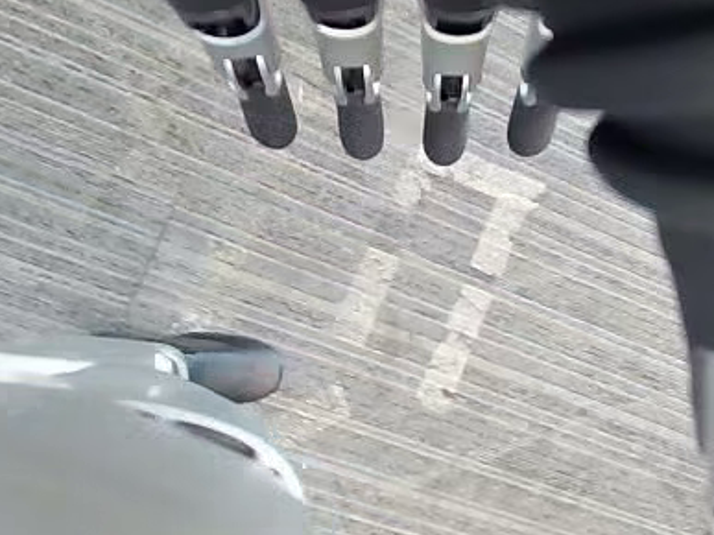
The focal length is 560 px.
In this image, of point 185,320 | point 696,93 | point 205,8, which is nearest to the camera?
point 696,93

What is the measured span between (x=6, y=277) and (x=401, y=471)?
43.7 centimetres

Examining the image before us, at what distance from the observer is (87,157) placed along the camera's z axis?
601mm

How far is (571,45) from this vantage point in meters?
0.06

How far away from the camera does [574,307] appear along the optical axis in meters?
0.64

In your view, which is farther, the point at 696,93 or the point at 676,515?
the point at 676,515

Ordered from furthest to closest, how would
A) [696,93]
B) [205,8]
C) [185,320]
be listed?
1. [185,320]
2. [205,8]
3. [696,93]

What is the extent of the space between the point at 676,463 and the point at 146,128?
0.72 meters

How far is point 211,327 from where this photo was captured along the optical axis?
0.60 metres

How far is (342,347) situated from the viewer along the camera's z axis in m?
0.60

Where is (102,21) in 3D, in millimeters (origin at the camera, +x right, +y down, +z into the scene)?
(-260, -257, 604)

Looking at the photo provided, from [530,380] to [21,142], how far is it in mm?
587

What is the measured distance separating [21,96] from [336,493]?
510 mm

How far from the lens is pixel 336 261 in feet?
1.98

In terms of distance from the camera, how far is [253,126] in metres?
0.17

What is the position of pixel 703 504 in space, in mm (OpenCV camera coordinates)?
(426, 292, 662)

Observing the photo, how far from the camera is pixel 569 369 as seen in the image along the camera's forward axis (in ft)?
2.08

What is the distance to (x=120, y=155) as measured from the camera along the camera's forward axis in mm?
604

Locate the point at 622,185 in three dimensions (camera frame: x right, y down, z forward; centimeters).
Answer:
(3.3, -1.0, 6.4)

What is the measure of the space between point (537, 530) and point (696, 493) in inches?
8.47

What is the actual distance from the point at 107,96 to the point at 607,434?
0.66 meters

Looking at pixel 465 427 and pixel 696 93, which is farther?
pixel 465 427
